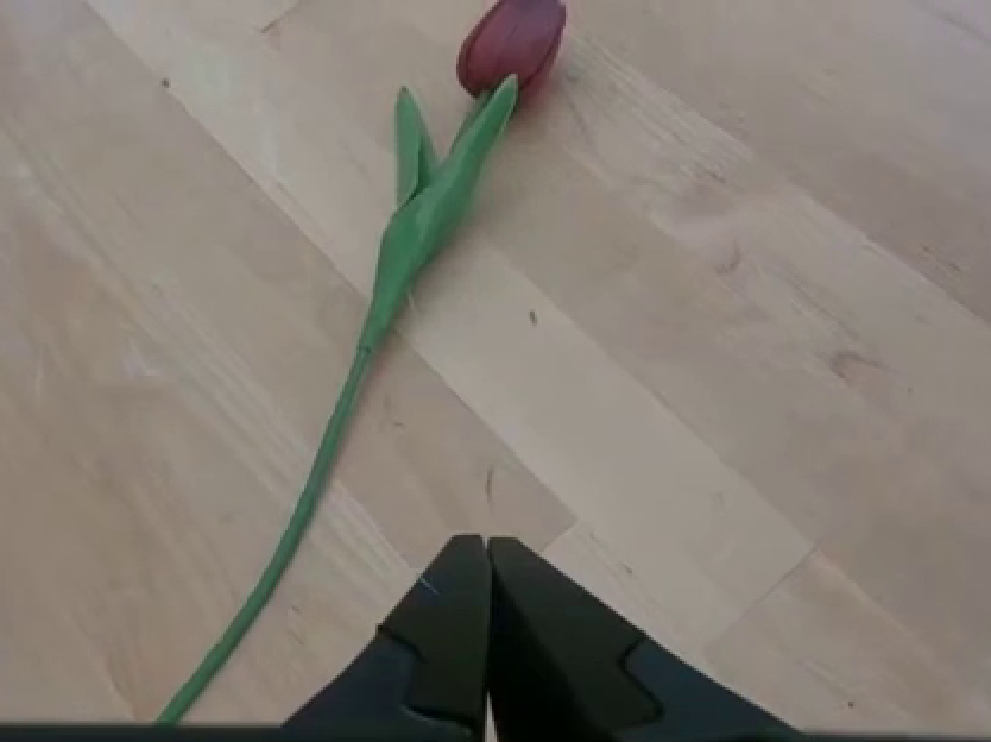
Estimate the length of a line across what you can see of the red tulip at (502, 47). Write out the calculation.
True size ≈ 3.5 cm
Endpoints: (462, 47), (559, 47)
Size in the image = 559 - 462 = 97 px
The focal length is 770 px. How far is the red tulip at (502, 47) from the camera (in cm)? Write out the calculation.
Depth = focal length × true size / size in the image = 770 × 3.5 / 97 = 27.8 cm
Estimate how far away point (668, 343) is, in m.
0.251
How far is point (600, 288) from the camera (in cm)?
26.2
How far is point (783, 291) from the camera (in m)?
0.252
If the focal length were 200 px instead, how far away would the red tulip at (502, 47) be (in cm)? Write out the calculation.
Depth = focal length × true size / size in the image = 200 × 3.5 / 97 = 7.2 cm
